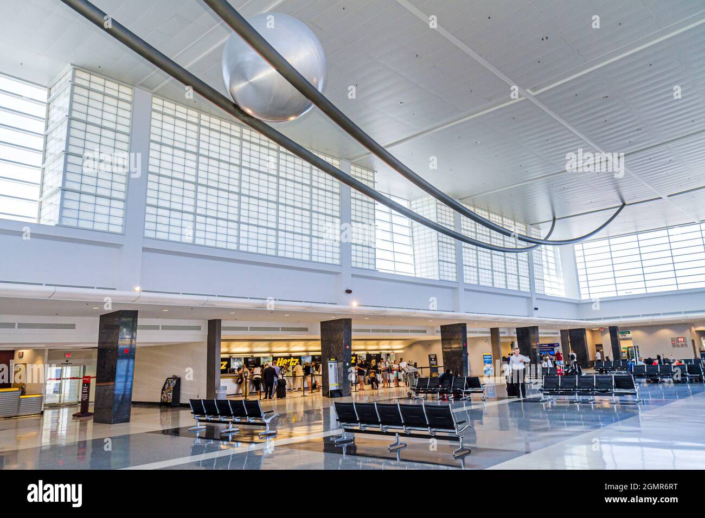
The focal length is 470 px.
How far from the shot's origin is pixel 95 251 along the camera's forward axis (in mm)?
16234

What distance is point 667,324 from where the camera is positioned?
4506cm

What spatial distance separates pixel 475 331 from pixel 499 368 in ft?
12.3

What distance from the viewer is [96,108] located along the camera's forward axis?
17.0 m

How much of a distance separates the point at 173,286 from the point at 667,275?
144ft

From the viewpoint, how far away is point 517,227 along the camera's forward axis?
127 ft

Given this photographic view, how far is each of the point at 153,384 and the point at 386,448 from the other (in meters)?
18.4

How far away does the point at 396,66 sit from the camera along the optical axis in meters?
17.2

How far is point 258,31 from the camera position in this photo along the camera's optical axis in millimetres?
3773

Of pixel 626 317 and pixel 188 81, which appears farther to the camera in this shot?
pixel 626 317

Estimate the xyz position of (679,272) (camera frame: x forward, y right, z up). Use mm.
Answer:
(42562, 29835, -1213)

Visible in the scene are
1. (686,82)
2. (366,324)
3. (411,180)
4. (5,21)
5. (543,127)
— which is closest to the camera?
(411,180)

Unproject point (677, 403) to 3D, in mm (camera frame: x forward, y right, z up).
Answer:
(15266, 10648, -4733)

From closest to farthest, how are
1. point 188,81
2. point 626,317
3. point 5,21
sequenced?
point 188,81
point 5,21
point 626,317

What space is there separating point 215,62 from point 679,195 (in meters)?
31.9

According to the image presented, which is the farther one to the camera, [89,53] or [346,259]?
[346,259]

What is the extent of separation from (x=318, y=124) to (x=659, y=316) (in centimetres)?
3737

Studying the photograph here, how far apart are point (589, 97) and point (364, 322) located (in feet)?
58.1

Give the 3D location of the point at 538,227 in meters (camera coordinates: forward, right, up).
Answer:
(41.19, 16.46, 2.80)

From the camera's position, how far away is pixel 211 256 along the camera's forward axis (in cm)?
1936

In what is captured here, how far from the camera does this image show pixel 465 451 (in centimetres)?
858

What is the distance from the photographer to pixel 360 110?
792 inches
